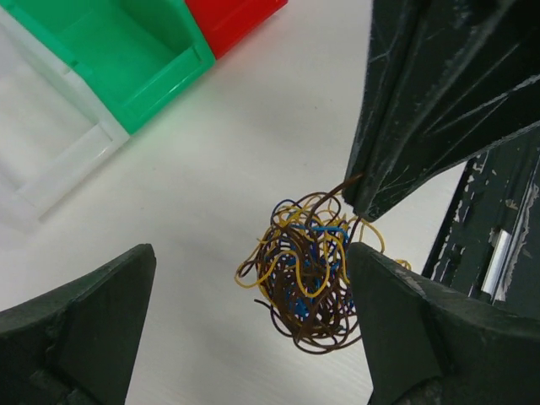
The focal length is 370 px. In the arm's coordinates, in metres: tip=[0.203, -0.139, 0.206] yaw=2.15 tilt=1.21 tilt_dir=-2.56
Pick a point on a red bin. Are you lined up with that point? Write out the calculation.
Red bin: pixel (227, 18)
Going straight down, the gripper lands at: (250, 292)
Error right in the image ≈ -0.024 m
Error up in the image ≈ 0.272 m
Image right, in the arm's axes = (cos(yaw), sin(yaw)) = (cos(2.15), sin(2.15)) = (-0.547, 0.837)
Image up, in the arm's axes = (-sin(yaw), cos(yaw)) = (-0.837, -0.547)
Move = error right × image right + error up × image up = -0.024 × (-0.547, 0.837) + 0.272 × (-0.837, -0.547) = (-0.215, -0.169) m
Target = tip + move = (0.203, -0.139) + (-0.215, -0.169) = (-0.012, -0.308) m
Length of the move = √((-0.215)² + (-0.169)²) = 0.273 m
Lined up (within 0.02 m)? 0.273 ≥ 0.02, so no
